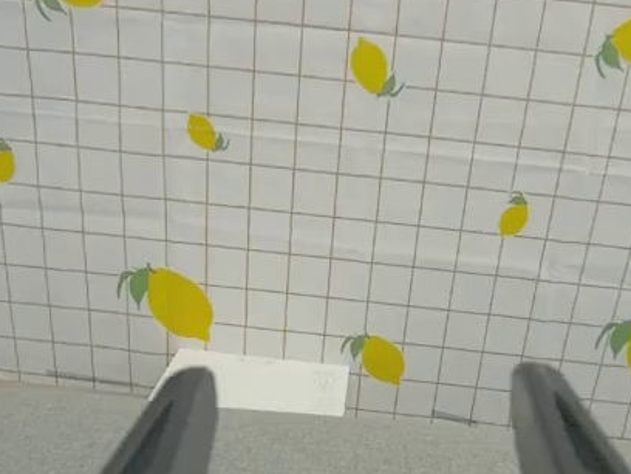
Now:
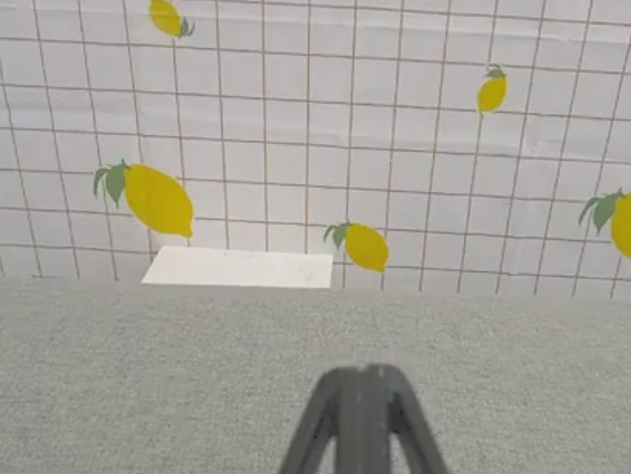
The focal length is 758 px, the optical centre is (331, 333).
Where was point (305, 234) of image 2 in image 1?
[322, 344]
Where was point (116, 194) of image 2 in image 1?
[139, 296]
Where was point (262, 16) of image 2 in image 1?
[295, 136]
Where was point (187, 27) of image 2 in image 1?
[222, 142]
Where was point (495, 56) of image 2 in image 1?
[518, 184]
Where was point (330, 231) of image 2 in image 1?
[347, 342]
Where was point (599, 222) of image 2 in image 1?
[615, 346]
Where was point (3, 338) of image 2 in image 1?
[32, 462]
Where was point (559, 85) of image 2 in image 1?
[579, 214]
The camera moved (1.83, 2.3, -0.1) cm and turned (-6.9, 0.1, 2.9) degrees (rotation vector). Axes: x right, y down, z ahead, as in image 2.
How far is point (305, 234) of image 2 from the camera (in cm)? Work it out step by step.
Match in image 1: (322, 344)
Lens distortion: small
Without the rotation = (322, 344) rotated by (6.9, -0.1, -2.9) degrees = (319, 253)
Disparity in y = 253 - 234 = 19 px
Pixels from centre = 253 - 333 = -80 px
Depth = (focal length * move down - pixels from centre * move ahead) / disparity = (758 * 2.3 - (-80) * (-0.1)) / 19 = (1743.4 - 8) / 19 = 1735.4 / 19 = 91.3 cm
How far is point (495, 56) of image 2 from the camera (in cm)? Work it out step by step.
Match in image 1: (518, 184)
Lens distortion: small
Without the rotation = (518, 184) rotated by (6.9, -0.1, -2.9) degrees = (512, 77)
Disparity in y = 77 - 56 = 21 px
Pixels from centre = 77 - 333 = -256 px
Depth = (focal length * move down - pixels from centre * move ahead) / disparity = (758 * 2.3 - (-256) * (-0.1)) / 21 = (1743.4 - 25.6) / 21 = 1717.8 / 21 = 81.8 cm
